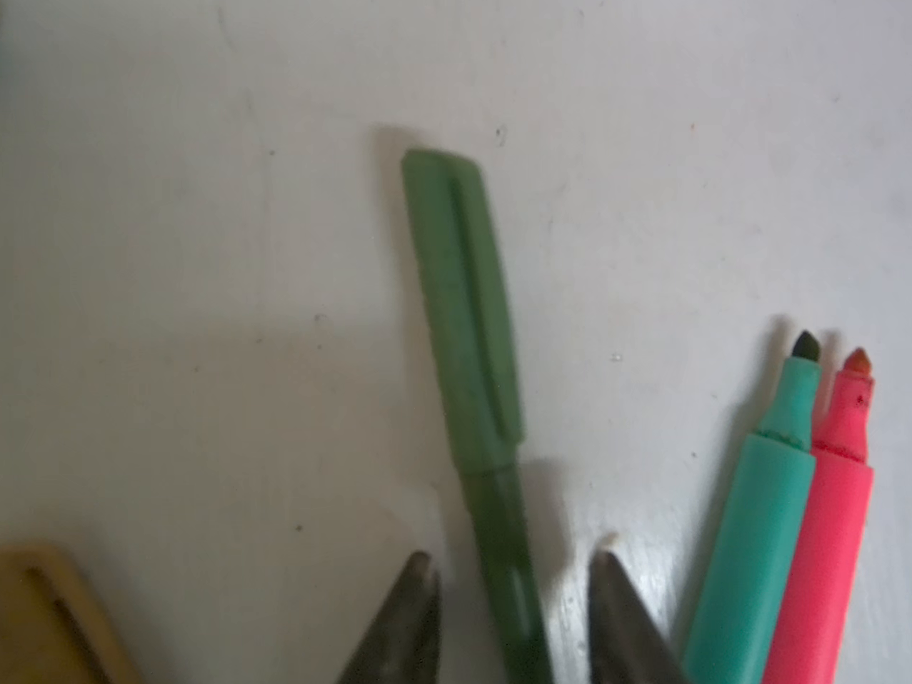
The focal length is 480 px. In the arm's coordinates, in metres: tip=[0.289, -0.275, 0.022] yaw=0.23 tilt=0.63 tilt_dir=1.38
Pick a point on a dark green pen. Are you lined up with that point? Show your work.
Dark green pen: pixel (504, 571)
Where the gripper would land, going straight down: (513, 575)
Error right in the picture ≈ -0.002 m
Error up in the picture ≈ 0.001 m
Picture right, in the arm's axes = (cos(yaw), sin(yaw)) = (cos(0.23), sin(0.23)) = (0.974, 0.228)
Picture up, in the arm's axes = (-sin(yaw), cos(yaw)) = (-0.228, 0.974)
Move = error right × picture right + error up × picture up = -0.002 × (0.974, 0.228) + 0.001 × (-0.228, 0.974) = (-0.002, 0.001) m
Target = tip + move = (0.289, -0.275) + (-0.002, 0.001) = (0.287, -0.274) m
Distance to move = √((-0.002)² + 0.001²) = 0.002 m
Lined up (within 0.02 m)? 0.002 < 0.02, so yes
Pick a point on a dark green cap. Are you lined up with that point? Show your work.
Dark green cap: pixel (464, 303)
Where the gripper would land, going straight down: (513, 575)
Error right in the picture ≈ -0.010 m
Error up in the picture ≈ 0.052 m
Picture right, in the arm's axes = (cos(yaw), sin(yaw)) = (cos(0.23), sin(0.23)) = (0.974, 0.228)
Picture up, in the arm's axes = (-sin(yaw), cos(yaw)) = (-0.228, 0.974)
Move = error right × picture right + error up × picture up = -0.010 × (0.974, 0.228) + 0.052 × (-0.228, 0.974) = (-0.022, 0.048) m
Target = tip + move = (0.289, -0.275) + (-0.022, 0.048) = (0.267, -0.227) m
Distance to move = √((-0.022)² + 0.048²) = 0.053 m
Lined up (within 0.02 m)? 0.053 ≥ 0.02, so no
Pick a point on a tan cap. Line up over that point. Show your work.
Tan cap: pixel (22, 629)
Where the gripper would land, going straight down: (513, 575)
Error right in the picture ≈ -0.080 m
Error up in the picture ≈ 0.001 m
Picture right, in the arm's axes = (cos(yaw), sin(yaw)) = (cos(0.23), sin(0.23)) = (0.974, 0.228)
Picture up, in the arm's axes = (-sin(yaw), cos(yaw)) = (-0.228, 0.974)
Move = error right × picture right + error up × picture up = -0.080 × (0.974, 0.228) + 0.001 × (-0.228, 0.974) = (-0.078, -0.017) m
Target = tip + move = (0.289, -0.275) + (-0.078, -0.017) = (0.211, -0.292) m
Distance to move = √((-0.078)² + (-0.017)²) = 0.080 m
Lined up before moving (within 0.02 m)? 0.080 ≥ 0.02, so no
